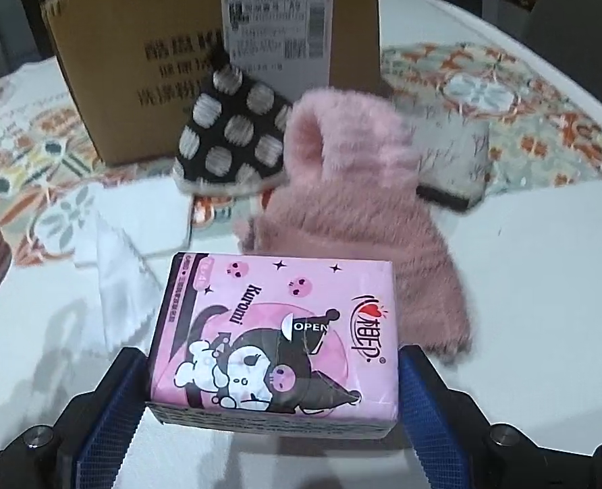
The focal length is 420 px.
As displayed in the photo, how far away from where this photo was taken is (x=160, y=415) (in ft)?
0.36

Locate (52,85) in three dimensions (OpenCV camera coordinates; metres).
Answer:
(-0.371, -0.241, 0.514)

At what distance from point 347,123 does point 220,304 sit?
0.12m

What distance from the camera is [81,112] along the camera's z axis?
27.4 centimetres

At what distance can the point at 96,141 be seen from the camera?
29.4 centimetres

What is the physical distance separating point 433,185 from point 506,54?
12.47 inches

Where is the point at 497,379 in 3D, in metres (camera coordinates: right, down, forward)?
(0.092, 0.062, 0.171)

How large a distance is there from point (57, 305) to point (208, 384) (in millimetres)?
171

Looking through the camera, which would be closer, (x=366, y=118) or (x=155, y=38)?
(x=366, y=118)

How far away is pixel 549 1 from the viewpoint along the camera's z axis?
454mm

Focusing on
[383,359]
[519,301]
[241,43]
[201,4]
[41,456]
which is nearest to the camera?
[41,456]

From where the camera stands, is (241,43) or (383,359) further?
(241,43)

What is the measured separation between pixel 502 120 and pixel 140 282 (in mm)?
312

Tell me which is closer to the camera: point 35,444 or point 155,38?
point 35,444

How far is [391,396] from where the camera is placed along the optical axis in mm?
100

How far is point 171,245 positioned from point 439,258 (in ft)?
0.50

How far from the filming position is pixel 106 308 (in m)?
0.21

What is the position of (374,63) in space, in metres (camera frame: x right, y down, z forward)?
(0.055, -0.130, 0.278)

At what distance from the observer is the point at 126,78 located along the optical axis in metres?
0.26

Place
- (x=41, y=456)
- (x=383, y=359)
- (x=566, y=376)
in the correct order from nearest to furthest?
(x=41, y=456) < (x=383, y=359) < (x=566, y=376)

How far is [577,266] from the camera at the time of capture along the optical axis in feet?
0.69

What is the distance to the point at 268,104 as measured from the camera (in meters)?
0.25

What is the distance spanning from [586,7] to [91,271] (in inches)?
24.97
